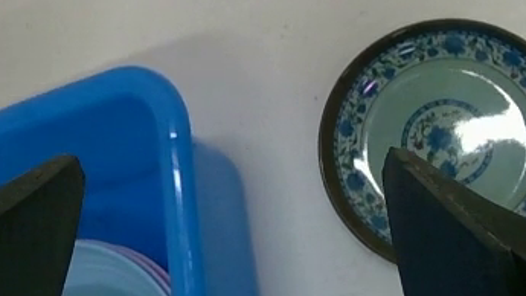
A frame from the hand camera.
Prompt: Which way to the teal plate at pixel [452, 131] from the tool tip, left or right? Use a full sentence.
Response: With the gripper as reference, the teal plate at pixel [452, 131] sits to the right.

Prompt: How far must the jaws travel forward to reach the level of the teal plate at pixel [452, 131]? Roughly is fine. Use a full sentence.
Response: Measured along the approach axis, the fingertips are short of the teal plate at pixel [452, 131] by 13 centimetres.

